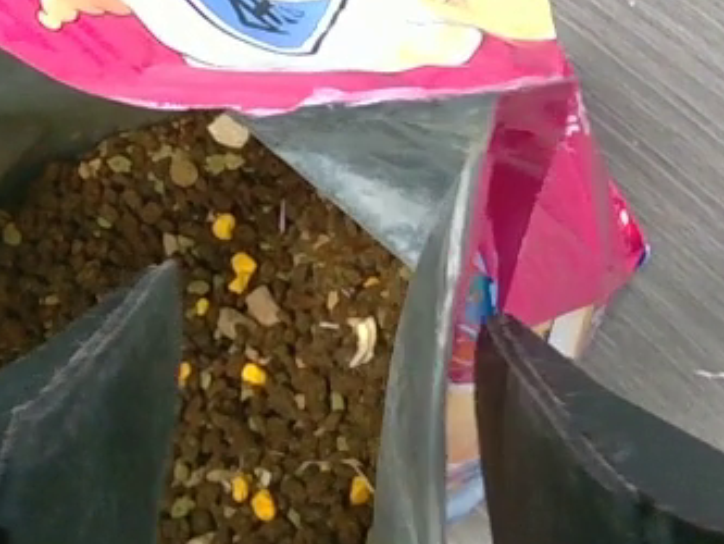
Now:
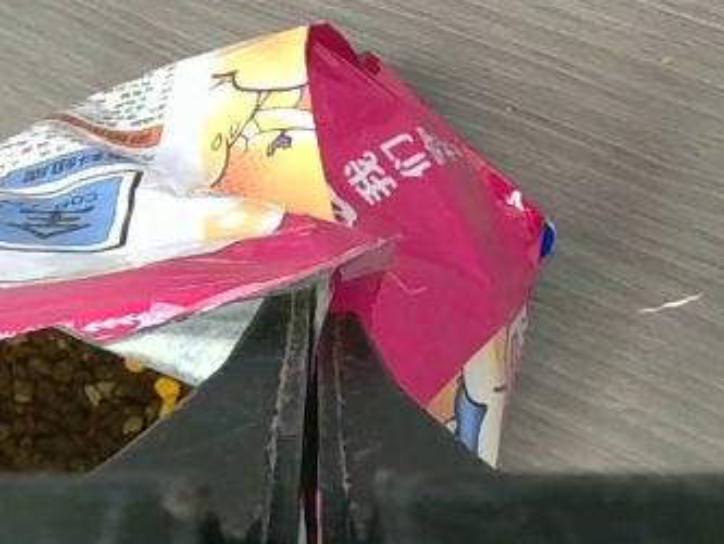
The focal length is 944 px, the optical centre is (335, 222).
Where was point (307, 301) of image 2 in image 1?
moved
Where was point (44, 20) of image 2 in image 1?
out of view
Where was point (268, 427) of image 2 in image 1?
on the gripper
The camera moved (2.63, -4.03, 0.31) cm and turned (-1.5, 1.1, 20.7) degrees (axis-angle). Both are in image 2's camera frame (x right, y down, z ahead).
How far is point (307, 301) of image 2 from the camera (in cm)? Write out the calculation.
Match in image 1: it moved, so can't triangulate
Depth: about 14.0 cm
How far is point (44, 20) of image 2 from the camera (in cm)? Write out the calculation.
Match in image 1: out of view, so can't triangulate
Depth: about 51.4 cm
